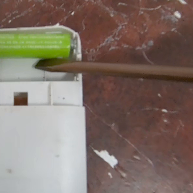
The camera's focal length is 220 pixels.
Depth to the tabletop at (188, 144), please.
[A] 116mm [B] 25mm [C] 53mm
A
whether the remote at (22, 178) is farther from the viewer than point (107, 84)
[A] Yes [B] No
B
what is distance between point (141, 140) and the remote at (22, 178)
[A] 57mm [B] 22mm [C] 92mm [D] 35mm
A
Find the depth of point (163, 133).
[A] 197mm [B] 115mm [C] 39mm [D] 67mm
B
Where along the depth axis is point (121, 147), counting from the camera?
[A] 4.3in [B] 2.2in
A
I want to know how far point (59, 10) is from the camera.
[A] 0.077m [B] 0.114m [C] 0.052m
B
